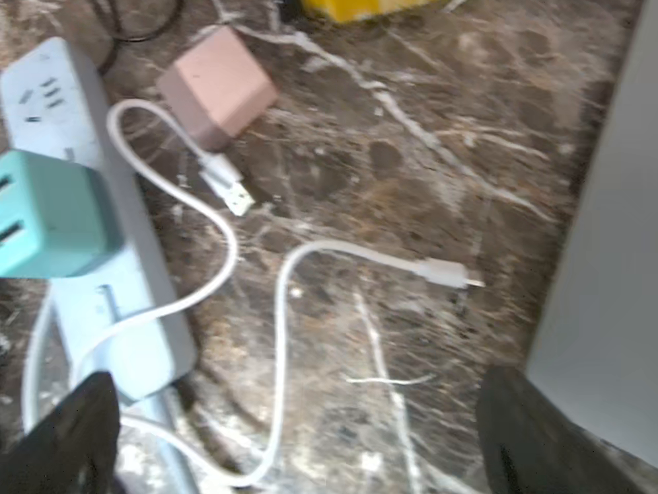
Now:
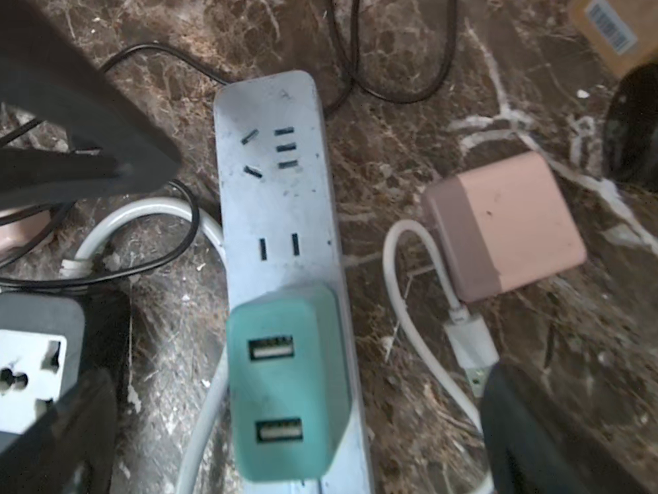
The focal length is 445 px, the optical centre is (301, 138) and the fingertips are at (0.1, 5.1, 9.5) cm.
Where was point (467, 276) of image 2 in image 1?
[191, 124]
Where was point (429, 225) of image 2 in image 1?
[160, 102]
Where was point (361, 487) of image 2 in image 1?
[144, 296]
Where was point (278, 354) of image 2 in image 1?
[3, 188]
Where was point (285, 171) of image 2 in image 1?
[54, 109]
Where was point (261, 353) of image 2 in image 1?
out of view
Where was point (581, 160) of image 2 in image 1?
[278, 26]
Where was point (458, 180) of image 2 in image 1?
[175, 64]
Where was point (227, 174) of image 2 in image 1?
[15, 130]
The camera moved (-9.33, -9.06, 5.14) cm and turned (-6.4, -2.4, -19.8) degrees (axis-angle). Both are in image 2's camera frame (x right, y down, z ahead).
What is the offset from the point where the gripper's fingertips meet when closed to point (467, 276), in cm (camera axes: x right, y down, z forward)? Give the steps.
Same point in image 1: (191, 124)
Lens distortion: small
Corrected for the turn = (191, 124) rotated by (6.4, 2.4, 19.8) degrees = (229, 42)
Shift in x = 229 − 467 = -238 px
Pixels from centre = 229 − 301 = -72 px
Depth = (focal length × move right − pixels from centre × move ahead) / shift = (445 × (-9.33) − (-72) × 5.14) / (-238) = (-4151.85 − (-370.08)) / (-238) = -3781.77 / (-238) = 15.9 cm
Right of the camera ≈ 5.9 cm
Down from the camera ≈ 4.6 cm
From the fingertips = (right, down, depth) − fingertips = (5.9, 4.6, 15.9) − (0.1, 5.1, 9.5) = (5.8, -0.5, 6.4) cm
Between the fingers? no
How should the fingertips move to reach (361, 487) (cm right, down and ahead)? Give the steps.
Same point in image 1: (144, 296)
Lens distortion: small
Corrected for the turn = (144, 296) rotated by (6.4, 2.4, 19.8) degrees = (134, 185)
Shift in y = 185 − 487 = -302 px
Pixels from centre = 185 − 138 = 47 px
Depth = (focal length × move down − pixels from centre × move ahead) / shift = (445 × (-9.06) − 47 × 5.14) / (-302) = (-4031.7 − 241.58) / (-302) = -4273.28 / (-302) = 14.1 cm
Right of the camera ≈ 1.9 cm
Down from the camera ≈ 10.3 cm
From the fingertips = (right, down, depth) − fingertips = (1.9, 10.3, 14.1) − (0.1, 5.1, 9.5) = (1.8, 5.2, 4.6) cm
Between the fingers? no
